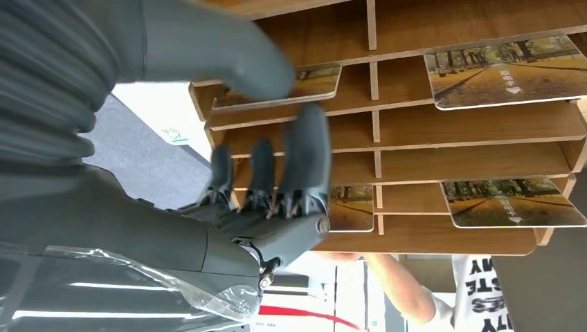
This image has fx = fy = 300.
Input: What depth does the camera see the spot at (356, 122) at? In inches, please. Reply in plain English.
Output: The depth of the spot at (356, 122) is 7.1 in.
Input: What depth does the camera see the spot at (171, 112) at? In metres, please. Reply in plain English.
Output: The camera is separated from the spot at (171, 112) by 0.277 m.
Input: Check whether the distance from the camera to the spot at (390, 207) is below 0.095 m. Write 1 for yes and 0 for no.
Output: 0
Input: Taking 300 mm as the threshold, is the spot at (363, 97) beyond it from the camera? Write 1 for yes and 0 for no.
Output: 0
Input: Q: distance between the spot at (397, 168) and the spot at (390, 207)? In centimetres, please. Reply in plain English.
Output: The straight-line distance between the spot at (397, 168) and the spot at (390, 207) is 2.9 cm.
